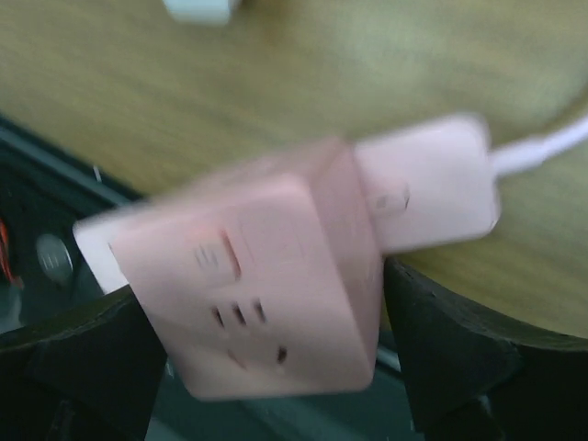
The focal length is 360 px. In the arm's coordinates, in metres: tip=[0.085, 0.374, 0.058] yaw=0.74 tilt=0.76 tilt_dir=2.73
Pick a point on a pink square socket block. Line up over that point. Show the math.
Pink square socket block: pixel (252, 266)
Where the gripper would land: (282, 269)
Error right in the picture ≈ 0.015 m, ignoring height (the point only appears left of the landing spot because of the viewpoint)
Error up in the picture ≈ 0.020 m
Picture right, in the arm's axes = (cos(yaw), sin(yaw)) = (cos(0.74), sin(0.74)) = (0.738, 0.674)
Picture up, in the arm's axes = (-sin(yaw), cos(yaw)) = (-0.674, 0.738)
Move = error right * picture right + error up * picture up = 0.015 * (0.738, 0.674) + 0.020 * (-0.674, 0.738) = (-0.002, 0.025) m
Target = tip + move = (0.085, 0.374) + (-0.002, 0.025) = (0.083, 0.399) m
Distance to move = sqrt((-0.002)^2 + 0.025^2) = 0.025 m
Lined up already (within 0.02 m)? 0.025 >= 0.02, so no
